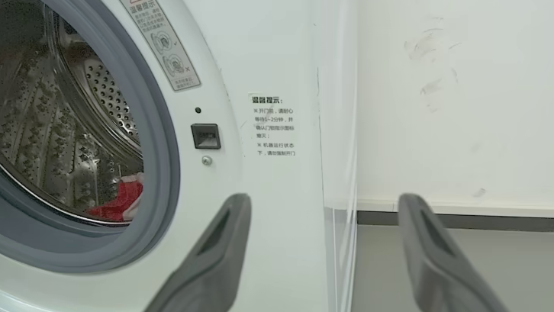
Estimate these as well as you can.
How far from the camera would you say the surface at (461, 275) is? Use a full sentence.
Seen from the camera, the surface at (461, 275) lies at a depth of 8 cm.
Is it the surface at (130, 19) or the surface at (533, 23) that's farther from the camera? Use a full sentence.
Of the surface at (130, 19) and the surface at (533, 23), the one with the larger depth is the surface at (533, 23).
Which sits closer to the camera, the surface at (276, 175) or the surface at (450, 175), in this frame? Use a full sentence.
Comparing the surface at (276, 175) with the surface at (450, 175), the nearer to the camera is the surface at (276, 175).
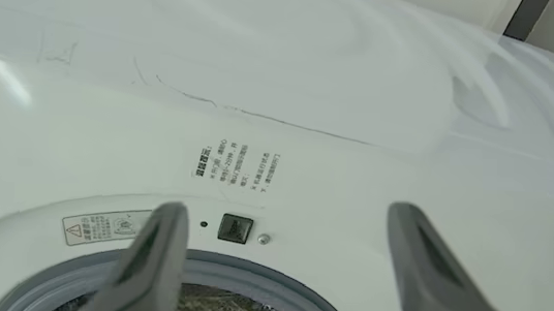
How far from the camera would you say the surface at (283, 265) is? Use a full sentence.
Seen from the camera, the surface at (283, 265) lies at a depth of 39 cm.
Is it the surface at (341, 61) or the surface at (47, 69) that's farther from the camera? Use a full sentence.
Of the surface at (341, 61) and the surface at (47, 69), the one with the larger depth is the surface at (341, 61).
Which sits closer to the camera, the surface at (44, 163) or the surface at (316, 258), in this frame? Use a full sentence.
Comparing the surface at (44, 163) with the surface at (316, 258), the nearer to the camera is the surface at (44, 163).
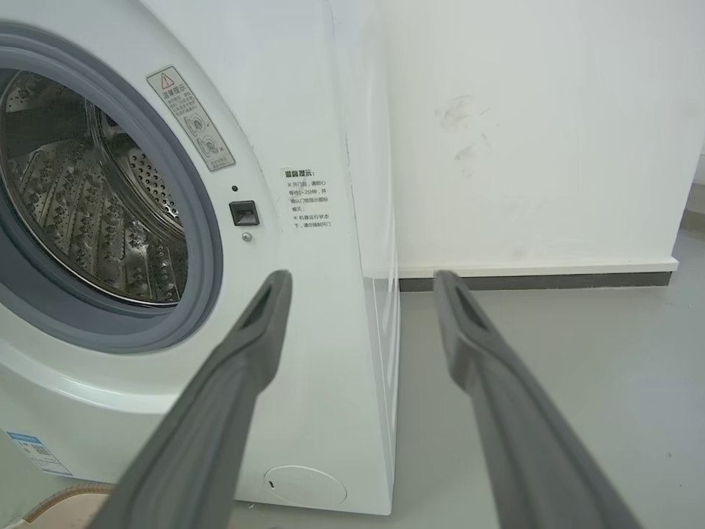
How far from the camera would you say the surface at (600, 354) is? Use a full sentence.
Seen from the camera, the surface at (600, 354) lies at a depth of 75 cm.
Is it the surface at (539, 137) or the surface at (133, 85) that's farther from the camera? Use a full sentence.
Of the surface at (539, 137) and the surface at (133, 85), the one with the larger depth is the surface at (539, 137).
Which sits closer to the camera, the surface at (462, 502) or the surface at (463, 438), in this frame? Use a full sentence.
Comparing the surface at (462, 502) with the surface at (463, 438), the nearer to the camera is the surface at (462, 502).
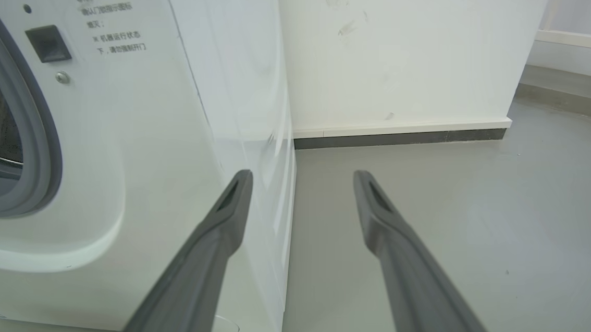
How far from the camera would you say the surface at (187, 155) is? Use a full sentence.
Seen from the camera, the surface at (187, 155) lies at a depth of 19 cm.
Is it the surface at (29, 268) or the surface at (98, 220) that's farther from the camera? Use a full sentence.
Of the surface at (29, 268) and the surface at (98, 220), the one with the larger depth is the surface at (29, 268).
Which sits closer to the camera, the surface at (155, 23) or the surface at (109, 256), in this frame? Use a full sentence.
Comparing the surface at (155, 23) with the surface at (109, 256), the nearer to the camera is the surface at (155, 23).
